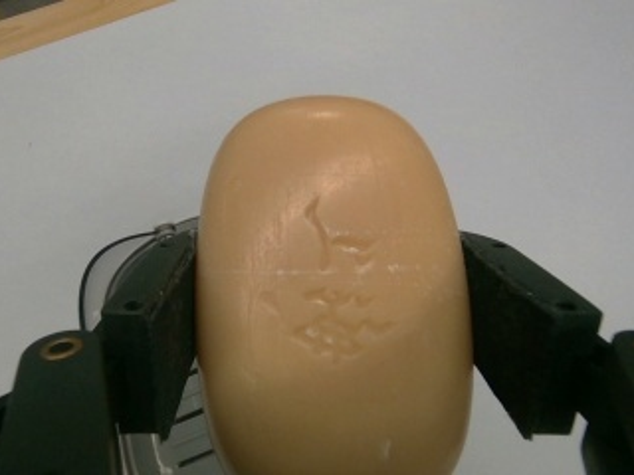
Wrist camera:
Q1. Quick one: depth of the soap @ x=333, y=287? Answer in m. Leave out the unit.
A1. 0.078

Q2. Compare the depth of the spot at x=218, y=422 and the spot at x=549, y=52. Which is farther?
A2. spot at x=549, y=52

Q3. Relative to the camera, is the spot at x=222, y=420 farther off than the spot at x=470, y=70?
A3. Nope.

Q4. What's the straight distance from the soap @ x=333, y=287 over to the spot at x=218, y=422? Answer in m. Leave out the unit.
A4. 0.033

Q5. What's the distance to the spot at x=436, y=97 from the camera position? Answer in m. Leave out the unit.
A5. 0.301

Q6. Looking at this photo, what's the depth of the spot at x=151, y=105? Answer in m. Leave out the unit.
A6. 0.285

